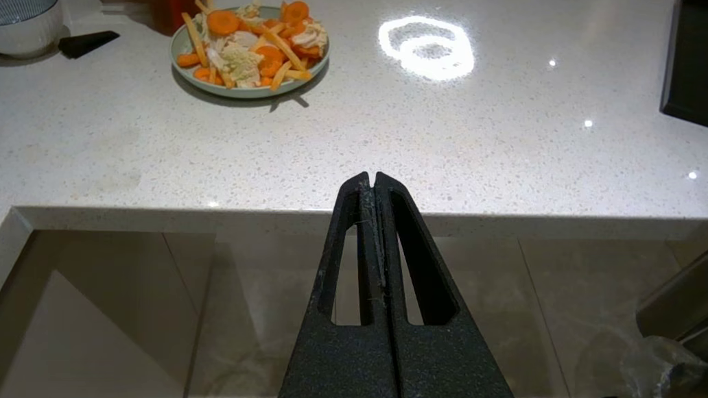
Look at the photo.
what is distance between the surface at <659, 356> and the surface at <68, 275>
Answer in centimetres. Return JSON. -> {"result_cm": 109.0}
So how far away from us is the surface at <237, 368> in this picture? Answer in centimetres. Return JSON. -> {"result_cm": 114.2}
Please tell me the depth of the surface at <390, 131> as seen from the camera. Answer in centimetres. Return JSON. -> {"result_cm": 50.1}
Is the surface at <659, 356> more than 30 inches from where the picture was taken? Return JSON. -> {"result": true}
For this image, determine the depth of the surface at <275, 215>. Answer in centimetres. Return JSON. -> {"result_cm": 41.5}
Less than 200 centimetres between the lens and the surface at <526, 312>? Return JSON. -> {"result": true}
